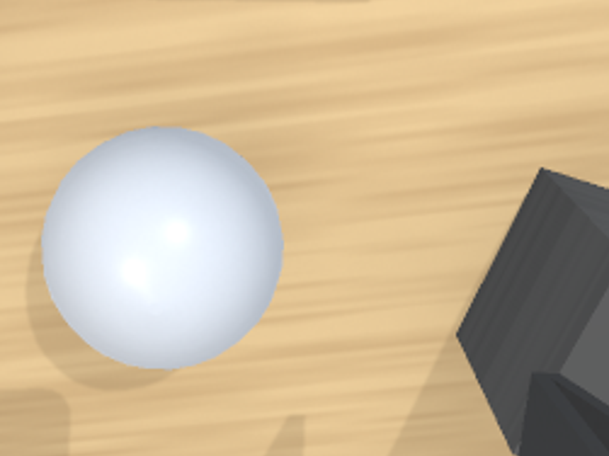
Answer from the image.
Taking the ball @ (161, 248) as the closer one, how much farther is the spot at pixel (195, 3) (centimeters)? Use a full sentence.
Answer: Relative to the ball @ (161, 248), the spot at pixel (195, 3) is further back by 2.4 cm.
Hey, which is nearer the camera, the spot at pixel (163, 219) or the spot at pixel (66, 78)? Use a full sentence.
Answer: Between the spot at pixel (163, 219) and the spot at pixel (66, 78), the one that comes first in depth is the spot at pixel (163, 219).
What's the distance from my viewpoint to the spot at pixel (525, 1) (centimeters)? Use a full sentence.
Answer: From where the picture was taken, the spot at pixel (525, 1) is about 16.0 cm away.
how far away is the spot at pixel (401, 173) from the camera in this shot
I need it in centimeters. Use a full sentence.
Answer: The depth of the spot at pixel (401, 173) is 17.2 cm.
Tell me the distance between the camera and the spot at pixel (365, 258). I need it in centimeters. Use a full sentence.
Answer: The z-distance from the camera to the spot at pixel (365, 258) is 18.0 cm.
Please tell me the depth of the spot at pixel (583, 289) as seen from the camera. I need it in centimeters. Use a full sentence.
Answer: The spot at pixel (583, 289) has a depth from the camera of 14.9 cm.
